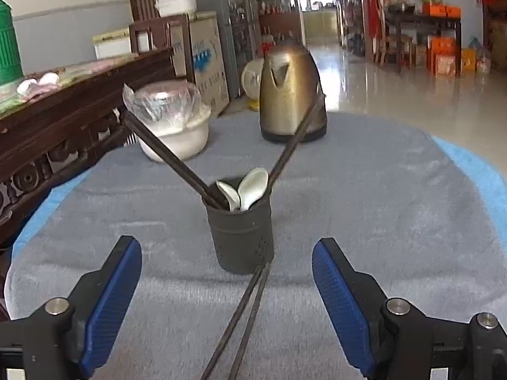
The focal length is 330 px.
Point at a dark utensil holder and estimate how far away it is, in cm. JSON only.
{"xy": [243, 239], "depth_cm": 37.0}
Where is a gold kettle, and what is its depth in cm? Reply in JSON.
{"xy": [291, 75], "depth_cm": 67.2}
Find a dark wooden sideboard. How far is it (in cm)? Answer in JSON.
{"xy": [0, 169], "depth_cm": 54.2}
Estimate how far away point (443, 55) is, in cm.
333.3
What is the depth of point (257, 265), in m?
0.391
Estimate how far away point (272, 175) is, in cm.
36.5
